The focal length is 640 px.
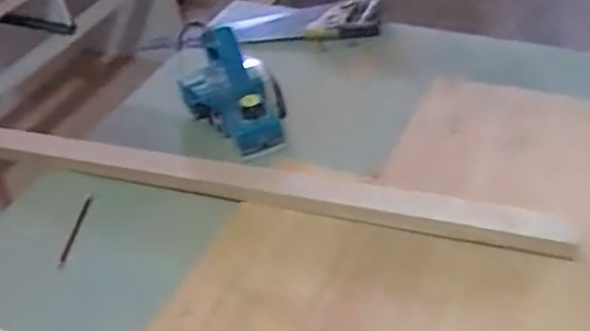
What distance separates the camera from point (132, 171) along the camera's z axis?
3.437ft

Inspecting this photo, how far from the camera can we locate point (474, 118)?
3.392 ft

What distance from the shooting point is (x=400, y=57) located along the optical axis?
1.32 meters

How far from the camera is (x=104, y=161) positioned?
1074 mm

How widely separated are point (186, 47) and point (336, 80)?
326 mm

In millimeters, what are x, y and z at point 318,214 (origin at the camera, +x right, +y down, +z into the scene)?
(34, 70, 912)

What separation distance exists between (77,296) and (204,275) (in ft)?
0.64

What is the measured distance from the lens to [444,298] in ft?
2.56

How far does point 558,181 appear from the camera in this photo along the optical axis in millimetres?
895

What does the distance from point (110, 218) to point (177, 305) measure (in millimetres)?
260

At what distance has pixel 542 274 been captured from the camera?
2.596 feet

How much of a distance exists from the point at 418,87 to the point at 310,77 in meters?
0.23

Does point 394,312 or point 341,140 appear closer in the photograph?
point 394,312

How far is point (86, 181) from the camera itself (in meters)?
1.10

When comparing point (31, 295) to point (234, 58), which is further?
point (234, 58)

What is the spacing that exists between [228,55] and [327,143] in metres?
0.37

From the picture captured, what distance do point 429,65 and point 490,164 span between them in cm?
44.7

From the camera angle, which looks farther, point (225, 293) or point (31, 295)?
point (31, 295)

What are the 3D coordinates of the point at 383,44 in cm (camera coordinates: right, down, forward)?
(18.2, -25.0, 131.6)

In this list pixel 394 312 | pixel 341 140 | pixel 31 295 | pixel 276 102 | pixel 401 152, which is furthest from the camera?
pixel 341 140

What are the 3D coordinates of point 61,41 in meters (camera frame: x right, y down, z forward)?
(-0.921, -0.492, 2.506)

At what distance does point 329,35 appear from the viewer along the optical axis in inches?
52.37

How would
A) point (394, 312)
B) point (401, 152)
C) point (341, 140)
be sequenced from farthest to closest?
point (341, 140), point (401, 152), point (394, 312)
